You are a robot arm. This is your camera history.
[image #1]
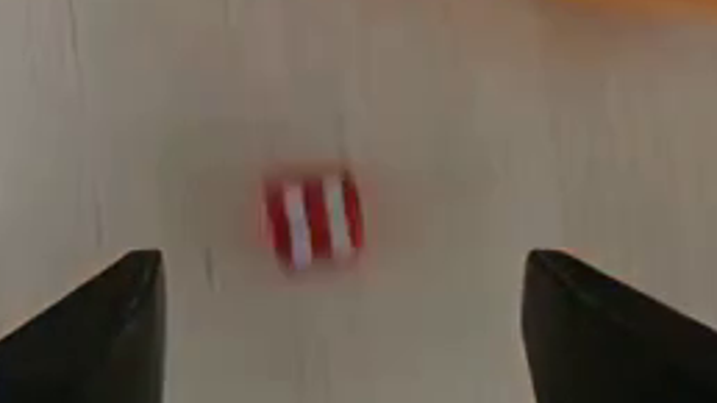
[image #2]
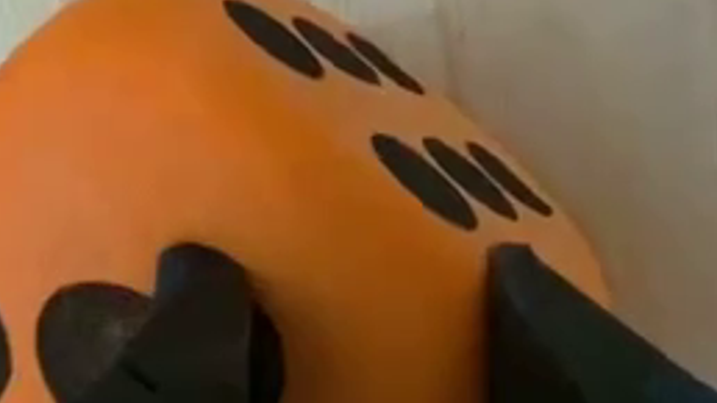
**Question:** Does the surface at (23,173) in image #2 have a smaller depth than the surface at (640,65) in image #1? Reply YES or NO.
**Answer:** YES

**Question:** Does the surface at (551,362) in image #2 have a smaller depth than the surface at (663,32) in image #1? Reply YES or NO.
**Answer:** YES

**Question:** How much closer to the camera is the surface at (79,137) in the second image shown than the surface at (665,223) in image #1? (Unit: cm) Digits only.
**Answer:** 7.2

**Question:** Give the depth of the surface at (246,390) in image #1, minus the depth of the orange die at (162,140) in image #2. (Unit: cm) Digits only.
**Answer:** 5.8

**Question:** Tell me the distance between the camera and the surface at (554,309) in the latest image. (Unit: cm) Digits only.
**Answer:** 9.1

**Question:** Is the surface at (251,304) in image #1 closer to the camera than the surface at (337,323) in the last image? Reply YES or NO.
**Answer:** NO

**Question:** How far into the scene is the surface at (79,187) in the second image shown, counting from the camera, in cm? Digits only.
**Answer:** 10.3

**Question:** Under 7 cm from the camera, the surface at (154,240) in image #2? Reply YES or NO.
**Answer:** NO

